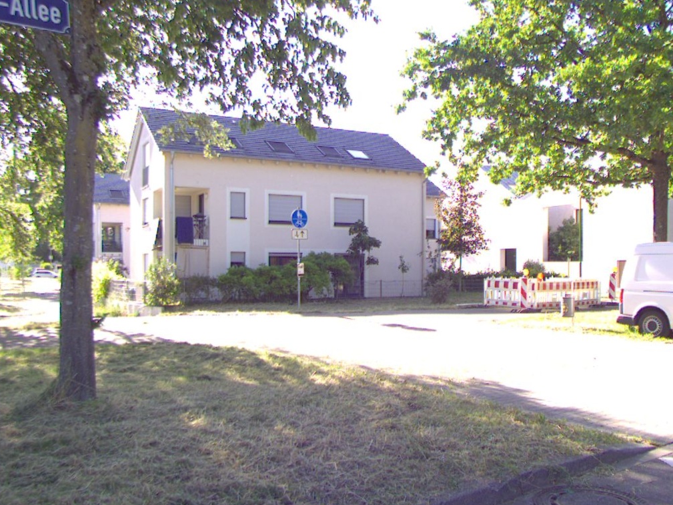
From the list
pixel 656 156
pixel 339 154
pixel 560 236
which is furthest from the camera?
pixel 560 236

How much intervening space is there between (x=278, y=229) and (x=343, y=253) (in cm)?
380

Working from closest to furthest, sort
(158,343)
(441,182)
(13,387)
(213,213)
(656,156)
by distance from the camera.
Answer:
(13,387)
(158,343)
(656,156)
(213,213)
(441,182)

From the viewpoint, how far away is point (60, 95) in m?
5.85

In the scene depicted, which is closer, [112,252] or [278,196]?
[278,196]

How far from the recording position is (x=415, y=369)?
953cm

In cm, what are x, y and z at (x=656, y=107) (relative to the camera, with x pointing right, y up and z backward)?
(673, 292, -1379)

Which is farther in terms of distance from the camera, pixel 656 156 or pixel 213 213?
pixel 213 213

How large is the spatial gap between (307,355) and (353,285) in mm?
25015

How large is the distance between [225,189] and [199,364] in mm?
24265

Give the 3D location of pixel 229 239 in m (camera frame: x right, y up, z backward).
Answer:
(-5.21, 0.63, -32.53)

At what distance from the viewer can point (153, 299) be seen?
95.6ft

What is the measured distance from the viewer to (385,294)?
3639 cm

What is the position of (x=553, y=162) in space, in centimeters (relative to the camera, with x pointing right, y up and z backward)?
(808, 322, -2449)

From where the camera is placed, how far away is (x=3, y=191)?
6782 cm

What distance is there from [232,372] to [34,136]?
43.0 ft

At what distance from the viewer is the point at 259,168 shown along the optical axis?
33.3 m

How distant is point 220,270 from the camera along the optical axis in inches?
1271

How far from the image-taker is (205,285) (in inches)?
1168

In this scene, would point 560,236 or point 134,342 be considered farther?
point 560,236

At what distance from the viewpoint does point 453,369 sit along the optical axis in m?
9.70

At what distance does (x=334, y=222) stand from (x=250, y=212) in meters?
4.68

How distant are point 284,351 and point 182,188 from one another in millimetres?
23516
